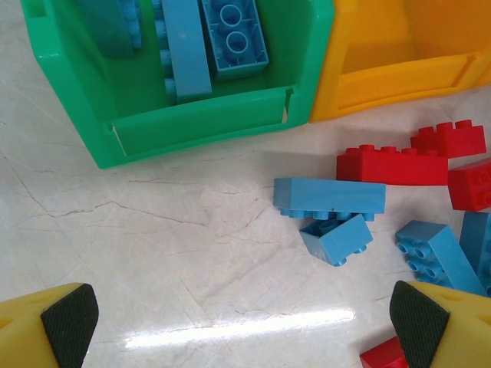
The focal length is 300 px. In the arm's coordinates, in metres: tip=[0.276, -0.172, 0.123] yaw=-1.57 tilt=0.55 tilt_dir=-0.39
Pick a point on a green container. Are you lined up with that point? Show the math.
Green container: pixel (115, 100)
Spot straight below the gripper: (205, 246)
Offset right in the picture ≈ -0.055 m
Offset up in the picture ≈ 0.092 m
Picture right, in the arm's axes = (cos(yaw), sin(yaw)) = (cos(-1.57), sin(-1.57)) = (0.001, -1.000)
Picture up, in the arm's axes = (-sin(yaw), cos(yaw)) = (1.000, 0.001)
Move = offset right × picture right + offset up × picture up = -0.055 × (0.001, -1.000) + 0.092 × (1.000, 0.001) = (0.092, 0.055) m
New position = tip + move = (0.276, -0.172) + (0.092, 0.055) = (0.368, -0.117) m
Distance to move = √(0.092² + 0.055²) = 0.107 m
Lined up (within 0.02 m)? 0.107 ≥ 0.02, so no
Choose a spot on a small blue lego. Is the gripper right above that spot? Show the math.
Small blue lego: pixel (333, 239)
Spot straight below the gripper: (205, 246)
Offset right in the picture ≈ 0.073 m
Offset up in the picture ≈ 0.006 m
Picture right, in the arm's axes = (cos(yaw), sin(yaw)) = (cos(-1.57), sin(-1.57)) = (0.001, -1.000)
Picture up, in the arm's axes = (-sin(yaw), cos(yaw)) = (1.000, 0.001)
Move = offset right × picture right + offset up × picture up = 0.073 × (0.001, -1.000) + 0.006 × (1.000, 0.001) = (0.006, -0.073) m
New position = tip + move = (0.276, -0.172) + (0.006, -0.073) = (0.282, -0.245) m
Distance to move = √(0.006² + (-0.073)²) = 0.073 m
Lined up (within 0.02 m)? 0.073 ≥ 0.02, so no
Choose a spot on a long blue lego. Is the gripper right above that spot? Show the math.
Long blue lego: pixel (430, 245)
Spot straight below the gripper: (205, 246)
Offset right in the picture ≈ 0.142 m
Offset up in the picture ≈ 0.000 m
Picture right, in the arm's axes = (cos(yaw), sin(yaw)) = (cos(-1.57), sin(-1.57)) = (0.001, -1.000)
Picture up, in the arm's axes = (-sin(yaw), cos(yaw)) = (1.000, 0.001)
Move = offset right × picture right + offset up × picture up = 0.142 × (0.001, -1.000) + 0.000 × (1.000, 0.001) = (0.000, -0.142) m
New position = tip + move = (0.276, -0.172) + (0.000, -0.142) = (0.276, -0.314) m
Distance to move = √(0.000² + (-0.142)²) = 0.142 m
Lined up (within 0.02 m)? 0.142 ≥ 0.02, so no
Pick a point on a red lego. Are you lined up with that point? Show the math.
Red lego: pixel (462, 141)
Spot straight below the gripper: (205, 246)
Offset right in the picture ≈ 0.168 m
Offset up in the picture ≈ 0.068 m
Picture right, in the arm's axes = (cos(yaw), sin(yaw)) = (cos(-1.57), sin(-1.57)) = (0.001, -1.000)
Picture up, in the arm's axes = (-sin(yaw), cos(yaw)) = (1.000, 0.001)
Move = offset right × picture right + offset up × picture up = 0.168 × (0.001, -1.000) + 0.068 × (1.000, 0.001) = (0.068, -0.168) m
New position = tip + move = (0.276, -0.172) + (0.068, -0.168) = (0.344, -0.340) m
Distance to move = √(0.068² + (-0.168)²) = 0.181 m
Lined up (within 0.02 m)? 0.181 ≥ 0.02, so no
